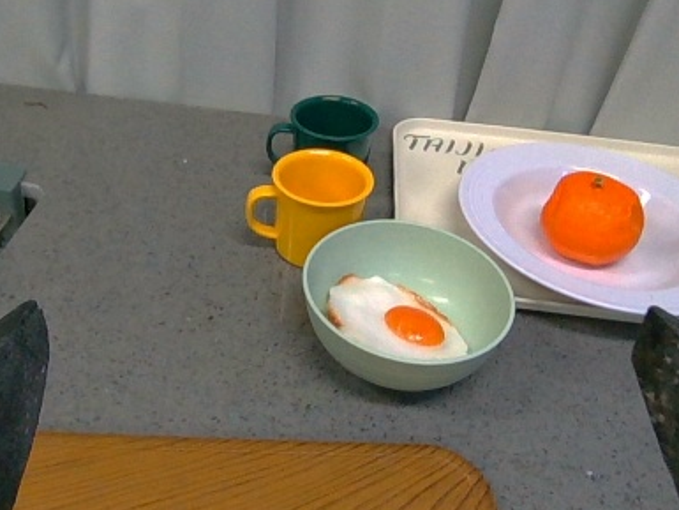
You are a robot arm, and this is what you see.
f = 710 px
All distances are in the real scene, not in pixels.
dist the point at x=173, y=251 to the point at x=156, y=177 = 112 mm
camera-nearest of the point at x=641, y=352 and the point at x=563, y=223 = the point at x=641, y=352
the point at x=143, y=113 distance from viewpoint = 726 mm
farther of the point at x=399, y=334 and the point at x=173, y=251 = the point at x=173, y=251
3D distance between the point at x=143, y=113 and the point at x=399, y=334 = 411 mm
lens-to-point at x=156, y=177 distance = 633 mm
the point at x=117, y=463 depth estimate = 382 mm
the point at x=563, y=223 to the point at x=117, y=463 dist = 372 mm
